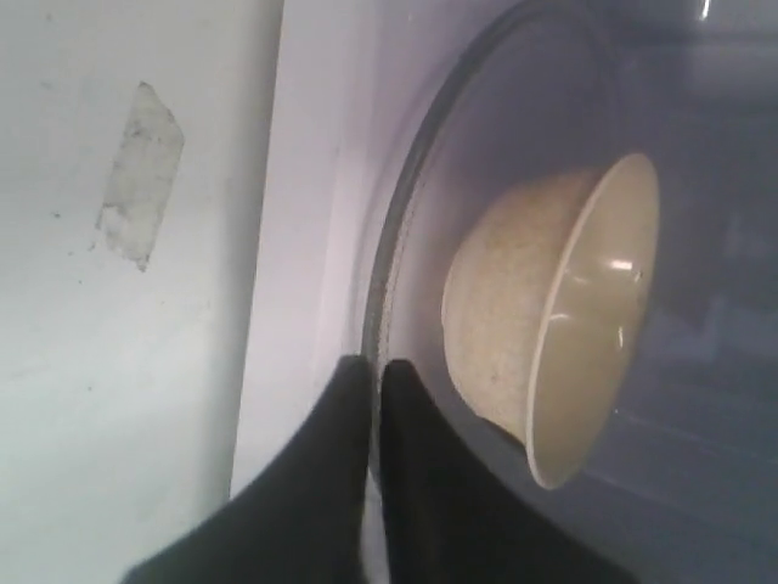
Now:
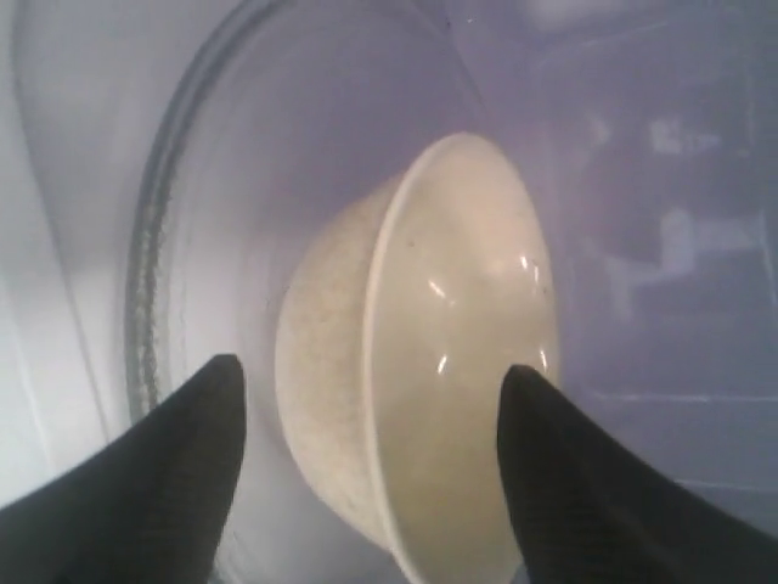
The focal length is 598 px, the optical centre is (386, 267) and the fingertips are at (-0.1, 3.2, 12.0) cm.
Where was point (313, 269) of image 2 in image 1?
[514, 211]
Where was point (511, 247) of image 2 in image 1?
[626, 254]
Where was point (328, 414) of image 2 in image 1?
[504, 310]
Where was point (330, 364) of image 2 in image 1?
[518, 277]
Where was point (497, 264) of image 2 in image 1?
[613, 264]
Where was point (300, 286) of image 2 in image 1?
[499, 221]
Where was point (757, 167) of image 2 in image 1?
out of view
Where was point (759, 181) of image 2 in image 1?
out of view
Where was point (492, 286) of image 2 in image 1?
[605, 278]
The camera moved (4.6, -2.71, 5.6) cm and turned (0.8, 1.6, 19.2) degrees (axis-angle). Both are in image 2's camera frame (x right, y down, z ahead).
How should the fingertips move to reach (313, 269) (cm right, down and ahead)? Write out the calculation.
In image 1: (514, 211)
Lens distortion: small
Without the rotation = (514, 211) rotated by (-0.8, -1.6, -19.2) degrees = (473, 184)
Parallax in x = 473 − 313 = 160 px
Pixels from centre = 473 − 386 = 87 px
Depth = (focal length × move right − pixels from centre × move ahead) / parallax = (598 × 4.6 − 87 × 5.6) / 160 = (2750.8 − 487.2) / 160 = 2263.6 / 160 = 14.1 cm
Right of the camera = (x − centre x) × depth / focal length = (313 − 386) × 14.1 / 598 = -1.7 cm
Down from the camera = (y − centre y) × depth / focal length = (269 − 267) × 14.1 / 598 = 0.0 cm
Offset = (right, down, depth) − fingertips = (-1.7, 0.0, 14.1) − (-0.1, 3.2, 12.0) = (-1.6, -3.2, 2.1) cm
Between the fingers? no
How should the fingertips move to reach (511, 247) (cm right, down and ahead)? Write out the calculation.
In image 1: (626, 254)
Lens distortion: small
Without the rotation = (626, 254) rotated by (-0.8, -1.6, -19.2) degrees = (591, 188)
Parallax in x = 591 − 511 = 80 px
Pixels from centre = 591 − 386 = 205 px
Depth = (focal length × move right − pixels from centre × move ahead) / parallax = (598 × 4.6 − 205 × 5.6) / 80 = (2750.8 − 1148) / 80 = 1602.8 / 80 = 20.0 cm
Right of the camera = (x − centre x) × depth / focal length = (511 − 386) × 20.0 / 598 = 4.2 cm
Down from the camera = (y − centre y) × depth / focal length = (247 − 267) × 20.0 / 598 = -0.7 cm
Offset = (right, down, depth) − fingertips = (4.2, -0.7, 20.0) − (-0.1, 3.2, 12.0) = (4.3, -3.9, 8.0) cm
Between the fingers? no
